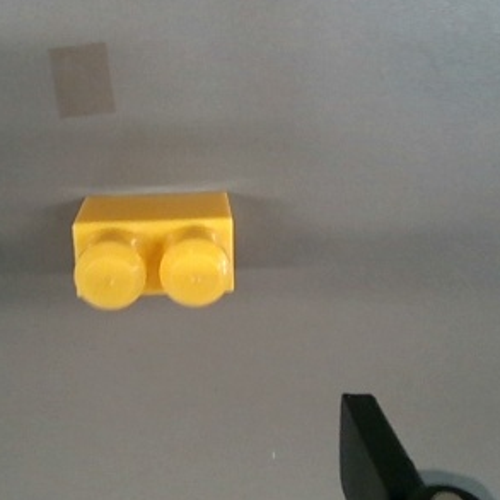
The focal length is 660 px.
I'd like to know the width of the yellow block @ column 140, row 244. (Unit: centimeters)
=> About 6cm across.
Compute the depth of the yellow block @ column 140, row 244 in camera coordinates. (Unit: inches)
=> The depth is 10in.
